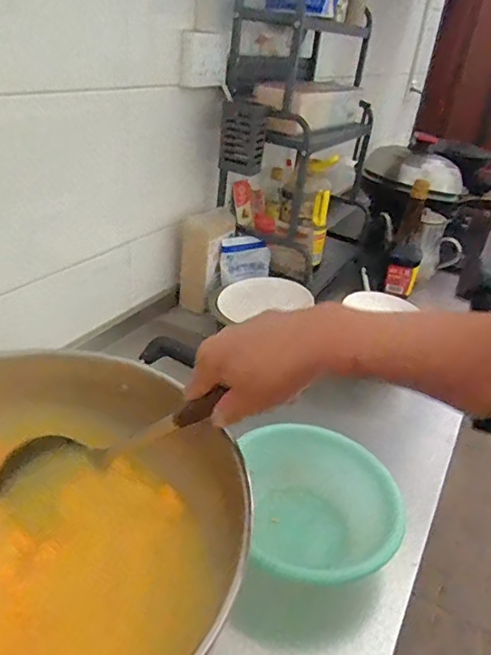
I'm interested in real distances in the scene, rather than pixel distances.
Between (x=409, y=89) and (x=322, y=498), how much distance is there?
2.098m

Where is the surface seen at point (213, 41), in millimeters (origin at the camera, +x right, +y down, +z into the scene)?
(-57, -504, 871)

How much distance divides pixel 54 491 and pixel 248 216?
824 mm

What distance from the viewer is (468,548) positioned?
4.890 feet

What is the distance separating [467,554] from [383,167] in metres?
1.136

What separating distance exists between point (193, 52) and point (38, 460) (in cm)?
70.9

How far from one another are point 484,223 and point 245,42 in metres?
0.930

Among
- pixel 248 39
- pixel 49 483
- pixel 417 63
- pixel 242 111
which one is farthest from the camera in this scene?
pixel 417 63

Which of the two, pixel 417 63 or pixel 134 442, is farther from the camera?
pixel 417 63

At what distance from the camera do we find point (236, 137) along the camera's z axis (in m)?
0.915

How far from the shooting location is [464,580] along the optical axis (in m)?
1.471

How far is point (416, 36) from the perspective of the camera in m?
2.120

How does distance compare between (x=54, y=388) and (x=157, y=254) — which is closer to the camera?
(x=54, y=388)

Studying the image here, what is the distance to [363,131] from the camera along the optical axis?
1.194 metres

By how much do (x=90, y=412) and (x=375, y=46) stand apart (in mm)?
1977

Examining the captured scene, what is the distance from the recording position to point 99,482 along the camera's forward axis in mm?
485

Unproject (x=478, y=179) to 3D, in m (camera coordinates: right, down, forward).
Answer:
(0.891, -0.566, 1.905)

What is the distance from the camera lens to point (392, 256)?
3.716ft

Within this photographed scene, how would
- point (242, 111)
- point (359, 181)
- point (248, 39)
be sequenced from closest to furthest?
point (242, 111) → point (248, 39) → point (359, 181)

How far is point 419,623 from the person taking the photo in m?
1.307

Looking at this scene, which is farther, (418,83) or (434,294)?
(418,83)

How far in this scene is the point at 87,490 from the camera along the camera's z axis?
1.572 feet

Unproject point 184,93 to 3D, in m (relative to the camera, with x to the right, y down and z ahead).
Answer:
(-0.112, -0.427, 0.906)
